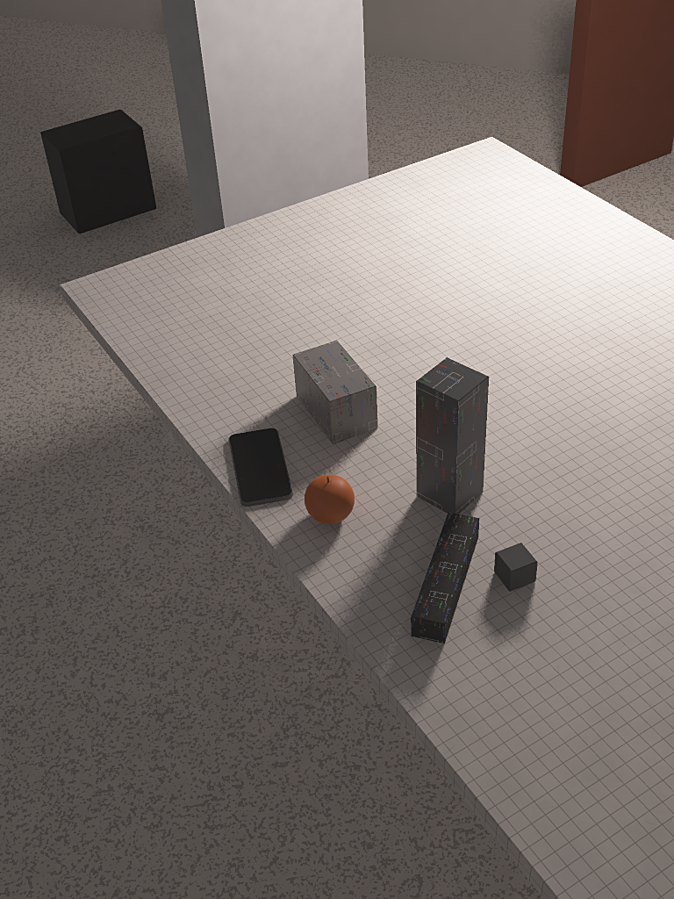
Q: Compute the depth of the phone located at <260, 467> in camera coordinates.
A) 2.85 meters
B) 0.48 meters
C) 1.57 meters
D) 0.87 meters
A: C
Q: Say how far the phone located at <260, 467> is from the spot at pixel <180, 448>.
A) 1.05 meters
B) 1.55 meters
C) 2.29 meters
A: A
Q: Estimate the distance from the camera to the box located at <450, 435>.
A) 2.72 meters
B) 1.40 meters
A: B
Q: How far is the block located at <515, 566> located from the spot at pixel <494, 511>?
A) 0.26 meters
B) 0.14 meters
A: B
Q: Work out how far the block located at <515, 566> is from the camera's viewpoint.
A) 4.97 meters
B) 1.36 meters
C) 2.60 meters
D) 0.71 meters
A: B
Q: Measure the straight-line distance from the spot at pixel <465, 462> to the box located at <450, 435>.
A) 0.09 meters
B) 0.22 meters
C) 0.14 meters
D) 0.06 meters
A: D
